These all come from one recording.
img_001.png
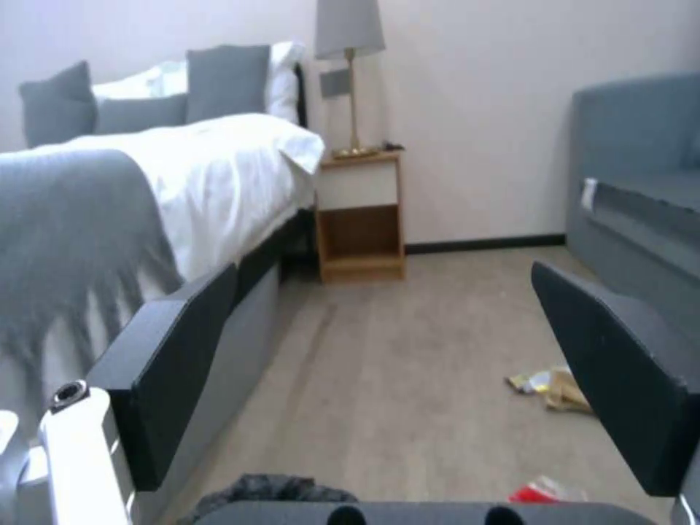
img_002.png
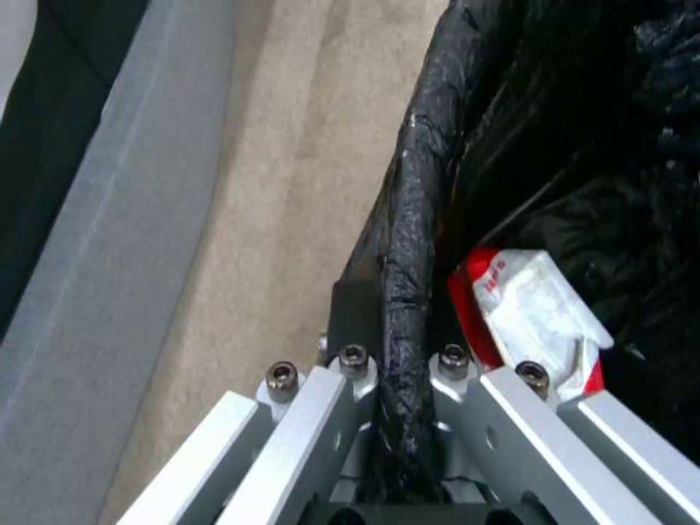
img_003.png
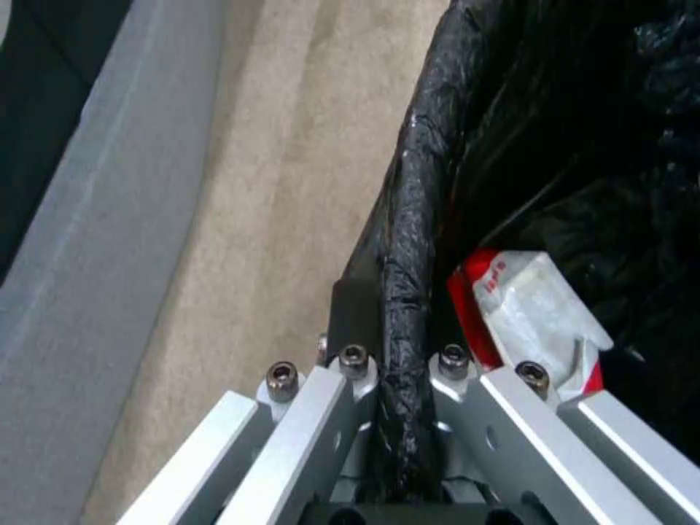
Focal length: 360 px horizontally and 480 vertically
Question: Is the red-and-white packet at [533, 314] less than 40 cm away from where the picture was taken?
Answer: Yes

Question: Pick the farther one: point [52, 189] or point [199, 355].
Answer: Point [199, 355]

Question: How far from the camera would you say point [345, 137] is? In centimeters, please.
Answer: 57.5 cm

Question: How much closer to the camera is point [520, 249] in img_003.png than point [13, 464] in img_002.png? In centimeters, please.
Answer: 5.2 cm

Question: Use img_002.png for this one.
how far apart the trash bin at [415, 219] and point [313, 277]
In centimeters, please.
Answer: 40.2 cm

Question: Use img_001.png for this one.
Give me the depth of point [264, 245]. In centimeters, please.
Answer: 122.3 cm

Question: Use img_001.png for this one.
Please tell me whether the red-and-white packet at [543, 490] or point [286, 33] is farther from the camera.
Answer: Point [286, 33]

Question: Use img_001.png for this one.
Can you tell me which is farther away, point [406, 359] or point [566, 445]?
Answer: Point [406, 359]

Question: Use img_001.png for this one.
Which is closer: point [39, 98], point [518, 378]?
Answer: Point [518, 378]

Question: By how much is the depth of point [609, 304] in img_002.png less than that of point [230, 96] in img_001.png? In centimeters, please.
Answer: 130.8 cm

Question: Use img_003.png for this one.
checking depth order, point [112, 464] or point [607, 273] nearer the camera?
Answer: Point [607, 273]

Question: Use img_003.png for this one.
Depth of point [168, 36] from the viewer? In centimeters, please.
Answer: 49.2 cm

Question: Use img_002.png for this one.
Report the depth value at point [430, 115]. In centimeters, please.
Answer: 10.9 cm

